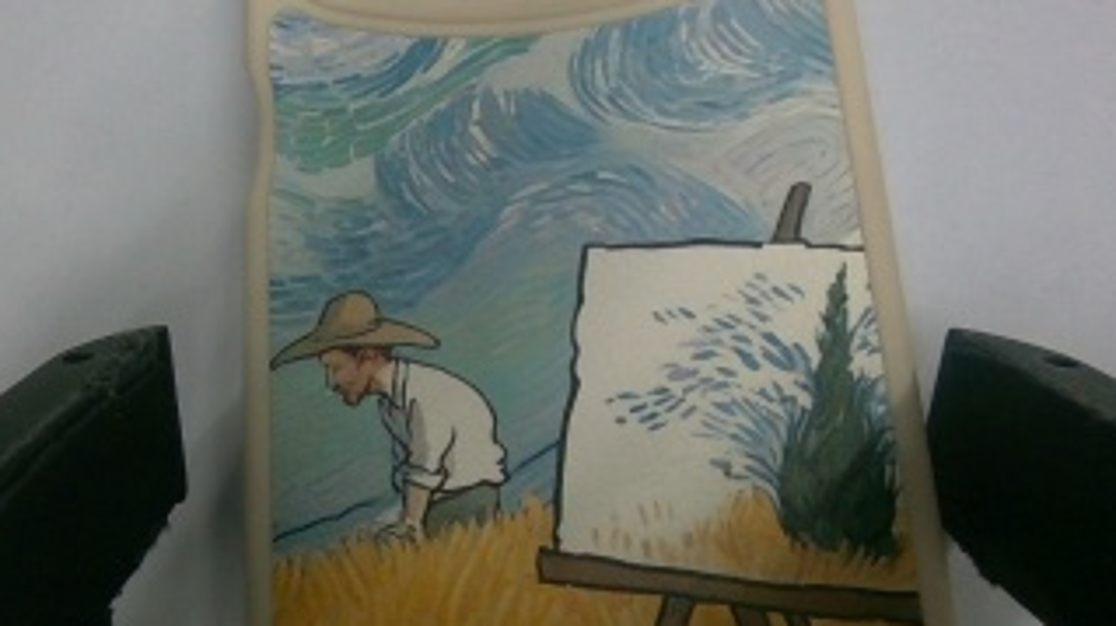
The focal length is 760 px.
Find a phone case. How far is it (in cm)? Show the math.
Pixel: (592, 505)
Edge pixels: (253, 304), (900, 304)
Span in pixels = 900 - 253 = 647 px
Physical span ≈ 8.3 cm
Depth = focal length · physical span / span in pixels = 760 · 8.3 / 647 = 9.7 cm
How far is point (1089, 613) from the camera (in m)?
0.067
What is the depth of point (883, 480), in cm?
8.3
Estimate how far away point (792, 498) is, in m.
0.090
